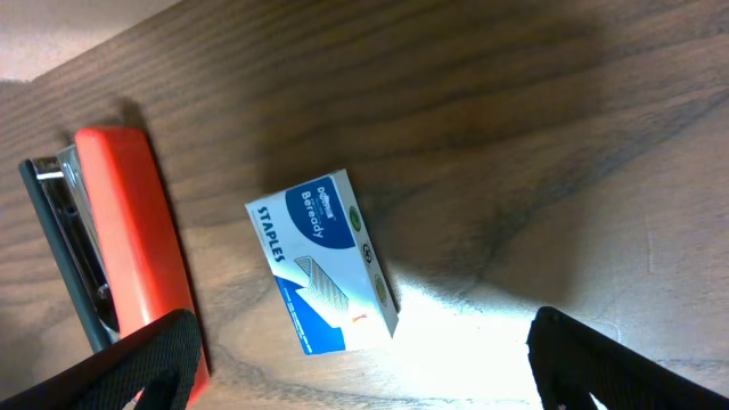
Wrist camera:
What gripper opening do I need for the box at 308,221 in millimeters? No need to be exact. 31 mm
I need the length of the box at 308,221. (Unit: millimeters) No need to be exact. 50 mm
